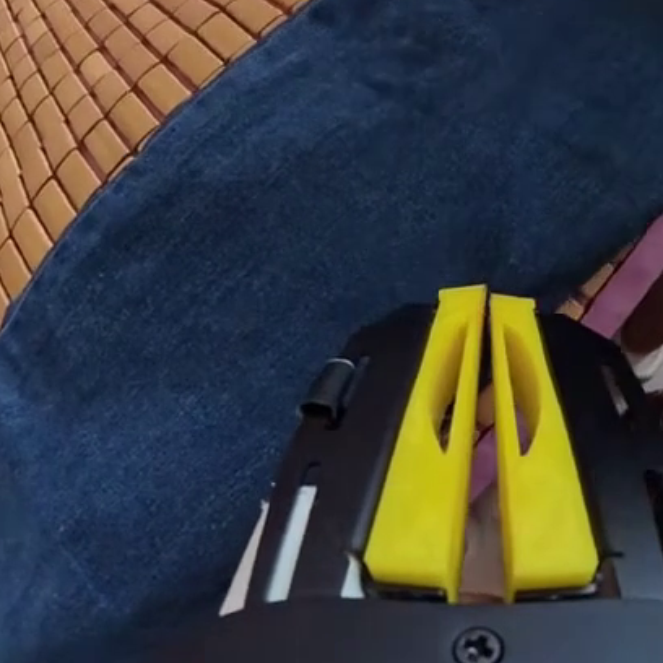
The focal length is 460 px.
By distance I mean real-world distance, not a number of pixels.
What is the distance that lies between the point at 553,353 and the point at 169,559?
17.3 cm

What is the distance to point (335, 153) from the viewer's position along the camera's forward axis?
17.9cm

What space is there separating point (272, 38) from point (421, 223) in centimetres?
12.6

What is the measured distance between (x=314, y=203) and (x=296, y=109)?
46 millimetres

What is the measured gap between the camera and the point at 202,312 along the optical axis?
0.189 metres

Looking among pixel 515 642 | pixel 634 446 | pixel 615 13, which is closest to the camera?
pixel 515 642

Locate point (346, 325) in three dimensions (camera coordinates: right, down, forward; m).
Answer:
(0.006, -0.002, 0.173)

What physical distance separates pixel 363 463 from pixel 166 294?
0.143 m

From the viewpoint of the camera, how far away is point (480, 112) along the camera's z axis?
16.8cm

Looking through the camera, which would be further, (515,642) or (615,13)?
(615,13)

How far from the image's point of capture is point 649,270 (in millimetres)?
181

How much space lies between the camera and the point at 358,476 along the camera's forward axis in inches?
3.06

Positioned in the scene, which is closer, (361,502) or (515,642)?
(515,642)

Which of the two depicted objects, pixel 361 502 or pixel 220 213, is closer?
pixel 361 502

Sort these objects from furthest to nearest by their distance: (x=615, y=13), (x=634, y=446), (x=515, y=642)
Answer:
(x=615, y=13) → (x=634, y=446) → (x=515, y=642)

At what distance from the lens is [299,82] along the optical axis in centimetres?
19.2

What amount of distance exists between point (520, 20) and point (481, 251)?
115mm

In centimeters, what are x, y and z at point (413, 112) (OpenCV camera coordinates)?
(3.0, -9.0, 17.5)

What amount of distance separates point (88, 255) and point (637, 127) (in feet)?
0.843

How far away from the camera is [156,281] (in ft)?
0.649

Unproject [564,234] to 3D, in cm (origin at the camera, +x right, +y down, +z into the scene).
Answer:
(8.9, -3.8, 15.8)

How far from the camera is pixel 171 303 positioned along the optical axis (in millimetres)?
194

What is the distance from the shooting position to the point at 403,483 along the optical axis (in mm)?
75
